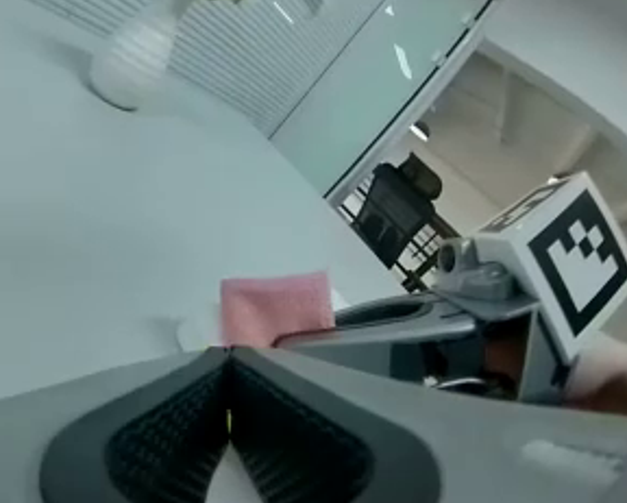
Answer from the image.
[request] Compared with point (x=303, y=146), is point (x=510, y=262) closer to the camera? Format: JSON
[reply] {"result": true}
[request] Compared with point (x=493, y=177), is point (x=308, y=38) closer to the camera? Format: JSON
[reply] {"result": true}
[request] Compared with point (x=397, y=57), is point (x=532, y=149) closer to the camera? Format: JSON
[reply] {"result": false}
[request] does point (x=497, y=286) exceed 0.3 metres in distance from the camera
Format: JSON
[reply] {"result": false}
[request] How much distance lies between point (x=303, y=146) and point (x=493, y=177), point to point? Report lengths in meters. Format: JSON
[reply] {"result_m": 3.63}
